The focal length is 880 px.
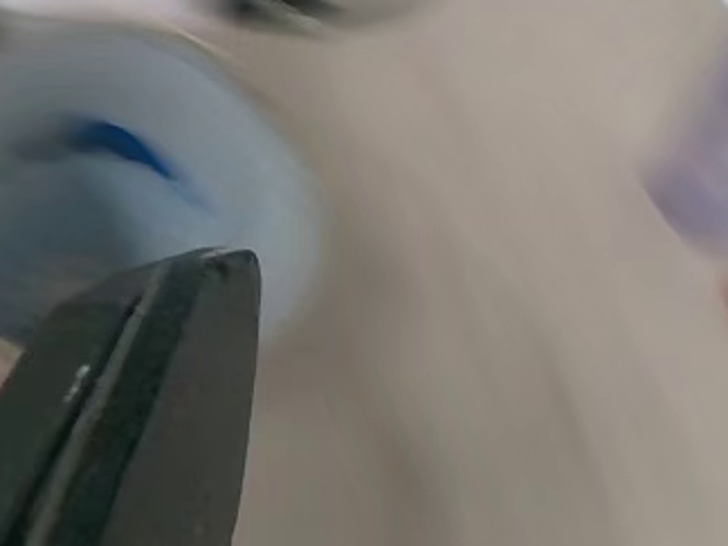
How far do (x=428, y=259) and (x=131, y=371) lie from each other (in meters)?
0.310

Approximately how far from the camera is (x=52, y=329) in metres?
0.076

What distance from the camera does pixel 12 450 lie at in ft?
0.212

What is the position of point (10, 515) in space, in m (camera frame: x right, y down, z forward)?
(-0.022, 0.015, 0.060)

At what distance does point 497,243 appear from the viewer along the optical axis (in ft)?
1.324

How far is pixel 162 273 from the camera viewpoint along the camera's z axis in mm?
83

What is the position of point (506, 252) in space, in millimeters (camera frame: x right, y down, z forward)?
(66, -9, 402)

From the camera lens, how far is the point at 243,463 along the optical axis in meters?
0.097

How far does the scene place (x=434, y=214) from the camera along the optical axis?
40.0 centimetres

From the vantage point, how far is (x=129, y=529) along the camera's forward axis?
0.066m

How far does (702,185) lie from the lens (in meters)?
0.461

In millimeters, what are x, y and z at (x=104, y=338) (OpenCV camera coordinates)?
(-21, 5, 75)

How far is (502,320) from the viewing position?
37.2 centimetres

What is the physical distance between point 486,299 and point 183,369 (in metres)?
0.308
